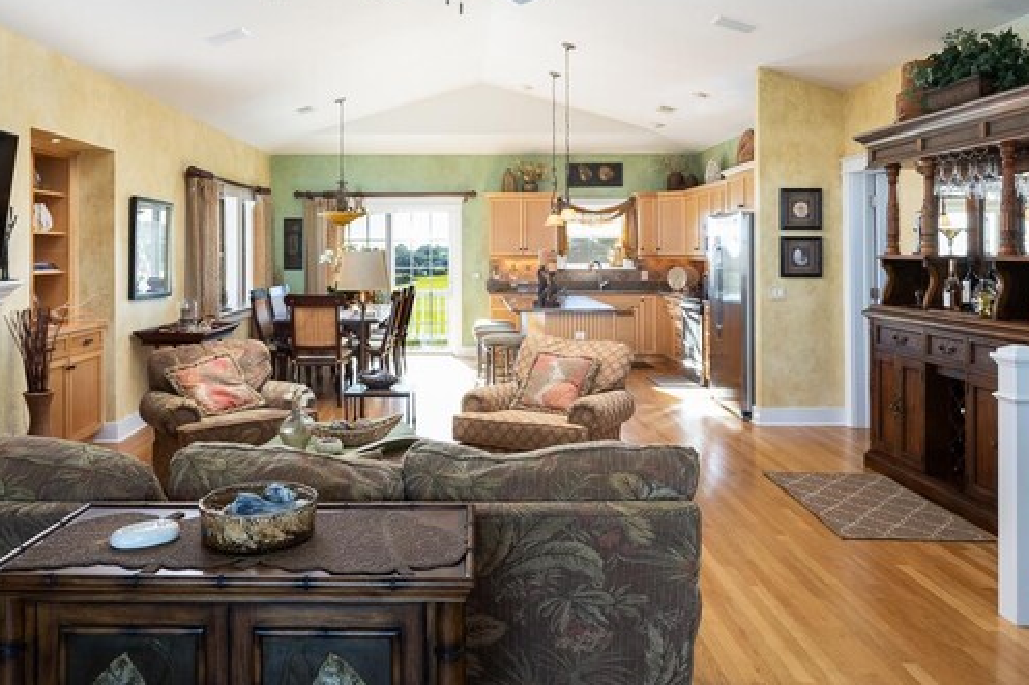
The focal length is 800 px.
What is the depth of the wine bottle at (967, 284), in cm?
476.6
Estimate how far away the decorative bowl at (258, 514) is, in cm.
180.9
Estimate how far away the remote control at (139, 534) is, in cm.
184.6
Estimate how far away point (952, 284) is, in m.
4.781
